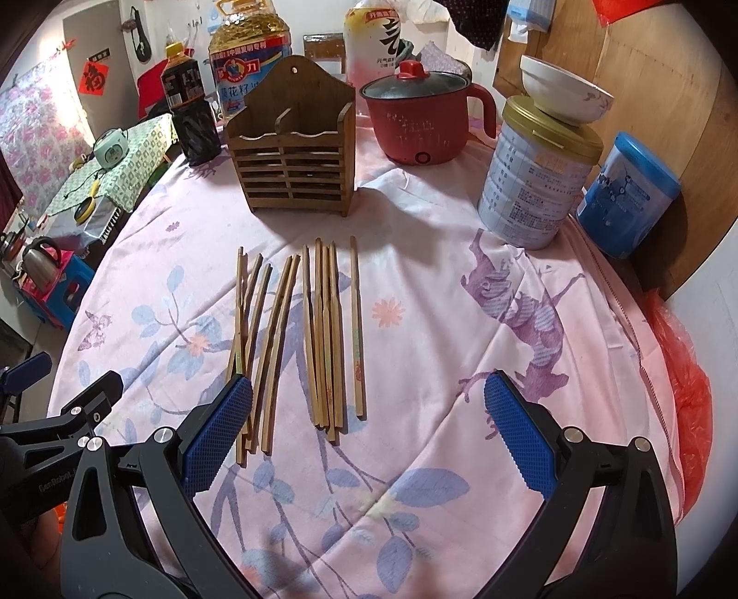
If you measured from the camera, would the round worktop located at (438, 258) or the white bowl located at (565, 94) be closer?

the white bowl

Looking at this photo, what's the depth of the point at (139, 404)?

approx. 0.210 metres

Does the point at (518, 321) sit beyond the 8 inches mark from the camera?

yes

